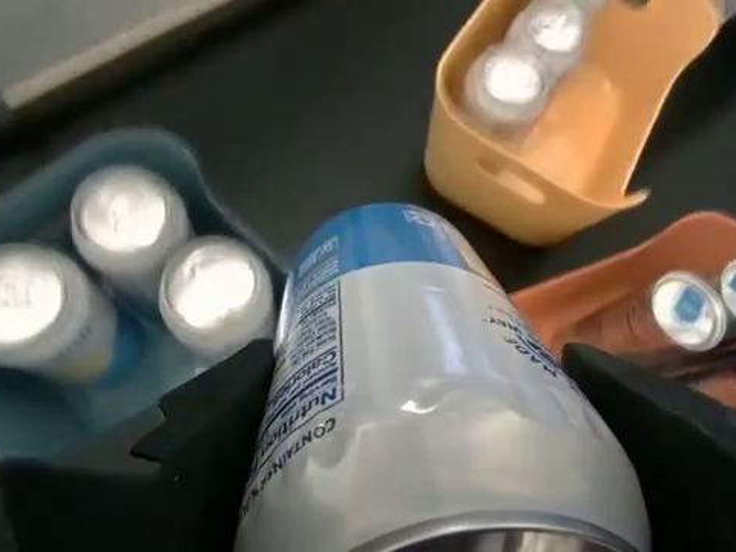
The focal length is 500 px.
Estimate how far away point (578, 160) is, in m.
0.51
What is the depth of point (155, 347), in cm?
37.3
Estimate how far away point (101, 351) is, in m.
0.30
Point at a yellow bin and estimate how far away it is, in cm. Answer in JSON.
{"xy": [540, 184], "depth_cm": 35.8}
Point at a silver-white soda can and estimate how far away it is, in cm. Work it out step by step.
Pixel: (131, 224)
Edges: (102, 275), (154, 174)
Apparent size = √((154 - 102)² + (275 - 174)²) = 114 px
Physical size ≈ 6.5 cm
Depth = focal length × physical size / apparent size = 500 × 6.5 / 114 = 28.5 cm
